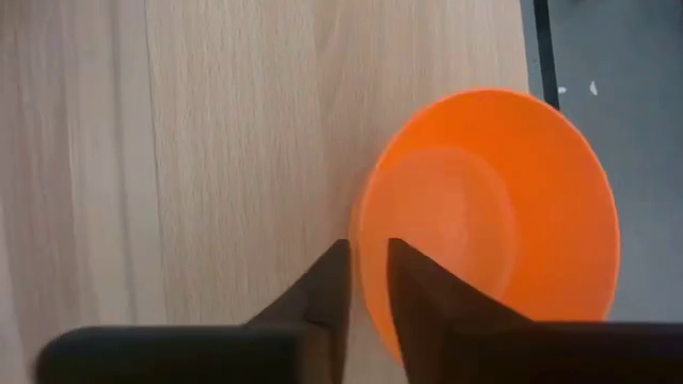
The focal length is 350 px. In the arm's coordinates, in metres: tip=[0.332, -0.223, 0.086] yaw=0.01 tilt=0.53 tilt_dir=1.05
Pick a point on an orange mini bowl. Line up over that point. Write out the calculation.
Orange mini bowl: at (487, 188)
Where the gripper would land: (331, 246)
Offset right in the picture ≈ 0.075 m
Offset up in the picture ≈ 0.026 m
Picture right, in the arm's axes = (cos(yaw), sin(yaw)) = (cos(0.01), sin(0.01)) = (1.000, 0.010)
Picture up, in the arm's axes = (-sin(yaw), cos(yaw)) = (-0.010, 1.000)
Move = offset right × picture right + offset up × picture up = 0.075 × (1.000, 0.010) + 0.026 × (-0.010, 1.000) = (0.075, 0.027) m
Goal = tip + move = (0.332, -0.223) + (0.075, 0.027) = (0.407, -0.196) m
Distance to move = √(0.075² + 0.027²) = 0.080 m
Already lined up (within 0.02 m)? 0.080 ≥ 0.02, so no
